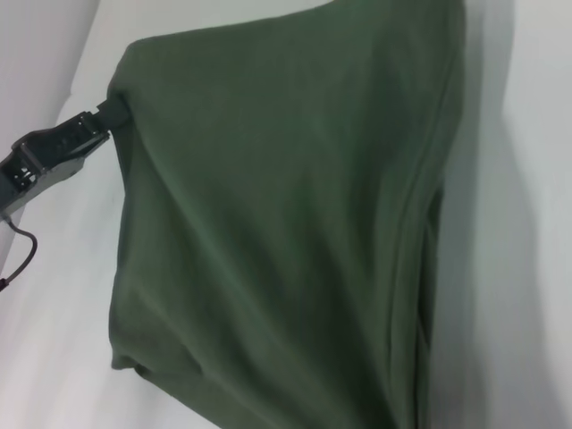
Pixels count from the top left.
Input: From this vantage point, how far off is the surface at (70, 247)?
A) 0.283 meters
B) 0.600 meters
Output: B
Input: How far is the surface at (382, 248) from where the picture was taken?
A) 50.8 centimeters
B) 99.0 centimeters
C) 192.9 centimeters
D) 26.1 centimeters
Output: D
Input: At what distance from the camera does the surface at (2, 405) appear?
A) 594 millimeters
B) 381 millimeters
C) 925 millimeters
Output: A
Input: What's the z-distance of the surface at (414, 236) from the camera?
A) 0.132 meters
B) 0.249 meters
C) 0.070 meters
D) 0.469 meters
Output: B
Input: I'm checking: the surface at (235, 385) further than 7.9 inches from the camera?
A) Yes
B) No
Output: A
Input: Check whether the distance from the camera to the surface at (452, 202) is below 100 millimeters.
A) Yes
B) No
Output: B
